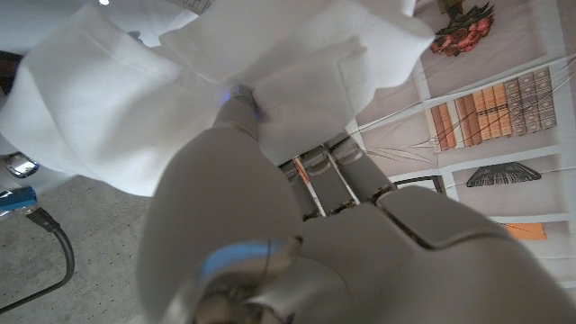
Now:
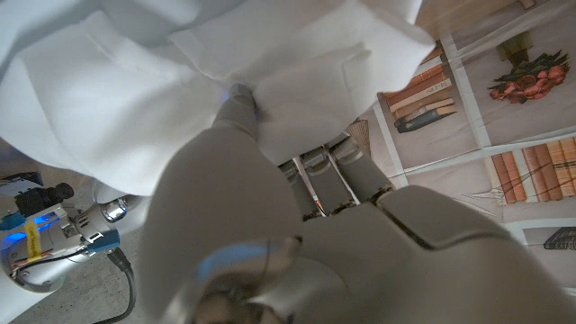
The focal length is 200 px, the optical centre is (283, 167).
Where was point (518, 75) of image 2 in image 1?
[454, 28]
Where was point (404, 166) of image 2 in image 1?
[359, 124]
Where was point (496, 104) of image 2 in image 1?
[435, 58]
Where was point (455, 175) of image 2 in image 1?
[401, 129]
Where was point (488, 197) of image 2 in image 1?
[427, 146]
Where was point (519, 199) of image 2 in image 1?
[450, 146]
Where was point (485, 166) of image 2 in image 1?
[425, 118]
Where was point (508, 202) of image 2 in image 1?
[442, 150]
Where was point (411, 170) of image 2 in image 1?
[365, 127]
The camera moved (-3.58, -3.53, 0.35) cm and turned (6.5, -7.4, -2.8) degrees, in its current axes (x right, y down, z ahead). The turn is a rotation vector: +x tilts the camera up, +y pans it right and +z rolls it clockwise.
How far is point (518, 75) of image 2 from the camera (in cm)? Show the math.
In image 1: (454, 28)
Lens distortion: small, but non-square pixels can throw off triangulation
Depth by eye ≈ 37.5 cm
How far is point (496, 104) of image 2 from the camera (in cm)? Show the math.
In image 1: (435, 58)
Lens distortion: small, but non-square pixels can throw off triangulation
Depth by eye ≈ 40.2 cm
